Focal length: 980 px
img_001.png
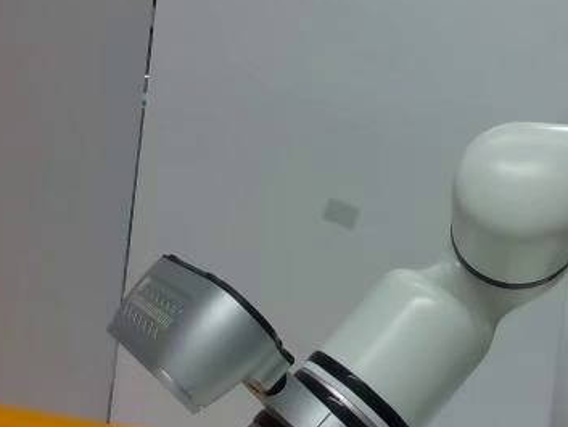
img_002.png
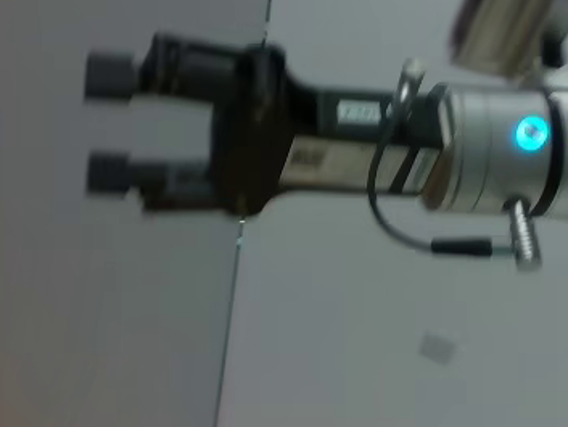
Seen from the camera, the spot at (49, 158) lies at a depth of 65.3 centimetres.
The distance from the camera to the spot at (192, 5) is 82.4 centimetres.
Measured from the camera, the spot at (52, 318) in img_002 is 66.8 centimetres away.
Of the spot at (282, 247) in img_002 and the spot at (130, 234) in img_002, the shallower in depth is the spot at (130, 234) in img_002.
